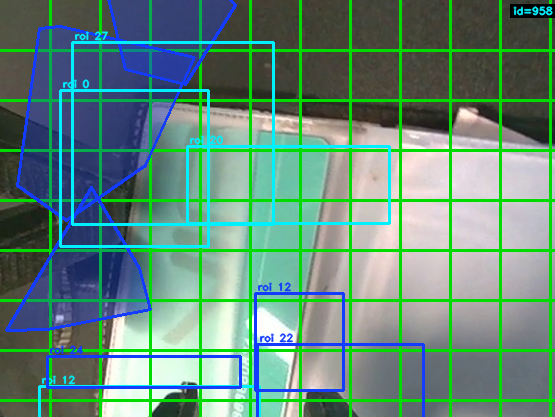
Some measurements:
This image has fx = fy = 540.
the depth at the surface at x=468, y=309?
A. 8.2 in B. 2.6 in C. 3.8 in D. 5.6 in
C
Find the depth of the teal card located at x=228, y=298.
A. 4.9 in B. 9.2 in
A
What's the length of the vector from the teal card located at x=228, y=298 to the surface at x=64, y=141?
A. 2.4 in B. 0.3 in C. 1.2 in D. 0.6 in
A
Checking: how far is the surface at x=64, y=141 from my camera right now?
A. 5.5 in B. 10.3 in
A
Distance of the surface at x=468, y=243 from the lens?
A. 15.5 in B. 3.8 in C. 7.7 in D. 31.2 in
B
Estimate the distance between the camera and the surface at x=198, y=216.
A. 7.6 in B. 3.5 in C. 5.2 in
C
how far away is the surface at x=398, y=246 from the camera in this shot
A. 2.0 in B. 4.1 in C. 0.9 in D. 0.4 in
B
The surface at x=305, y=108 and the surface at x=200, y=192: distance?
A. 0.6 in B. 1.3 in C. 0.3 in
B
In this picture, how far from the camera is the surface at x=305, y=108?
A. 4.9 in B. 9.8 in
A
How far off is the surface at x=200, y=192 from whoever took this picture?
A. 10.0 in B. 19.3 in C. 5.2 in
C
